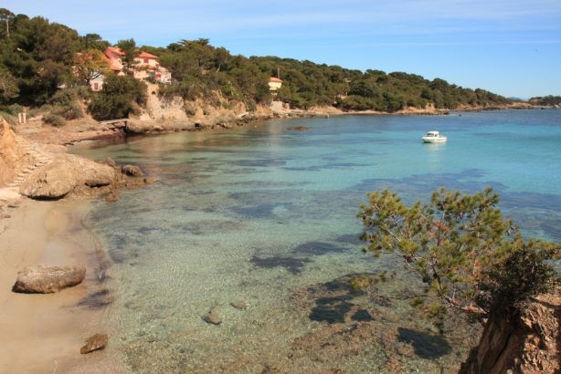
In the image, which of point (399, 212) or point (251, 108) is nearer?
point (399, 212)

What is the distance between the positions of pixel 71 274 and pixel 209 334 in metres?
3.95

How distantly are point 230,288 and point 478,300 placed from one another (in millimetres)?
6052

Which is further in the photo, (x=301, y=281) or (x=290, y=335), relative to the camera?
(x=301, y=281)

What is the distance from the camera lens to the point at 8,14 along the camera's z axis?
56031 millimetres

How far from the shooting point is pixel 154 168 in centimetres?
2502

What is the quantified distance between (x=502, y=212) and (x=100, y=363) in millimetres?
15530

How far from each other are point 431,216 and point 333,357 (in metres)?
3.03

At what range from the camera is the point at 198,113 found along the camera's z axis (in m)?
56.8

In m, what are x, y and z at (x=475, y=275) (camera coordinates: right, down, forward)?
(2.84, 1.30, 5.57)

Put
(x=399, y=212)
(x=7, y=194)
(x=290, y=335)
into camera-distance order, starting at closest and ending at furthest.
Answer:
(x=399, y=212) < (x=290, y=335) < (x=7, y=194)

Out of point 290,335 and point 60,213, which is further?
point 60,213

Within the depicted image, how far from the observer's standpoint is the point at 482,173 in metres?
25.2

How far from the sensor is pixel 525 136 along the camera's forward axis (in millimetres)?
52812

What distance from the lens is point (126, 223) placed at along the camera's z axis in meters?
14.2

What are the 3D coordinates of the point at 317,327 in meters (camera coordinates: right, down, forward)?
(0.74, 2.83, 7.67)

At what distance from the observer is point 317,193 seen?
1925 cm

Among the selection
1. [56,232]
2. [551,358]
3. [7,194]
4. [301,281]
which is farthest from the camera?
[7,194]

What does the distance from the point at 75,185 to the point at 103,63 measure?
3541cm

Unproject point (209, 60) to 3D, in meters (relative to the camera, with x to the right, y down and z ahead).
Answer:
(-13.77, -24.61, 74.44)

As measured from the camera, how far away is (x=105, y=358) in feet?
22.1

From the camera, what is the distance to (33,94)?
138 feet

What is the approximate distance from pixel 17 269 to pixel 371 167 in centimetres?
2231
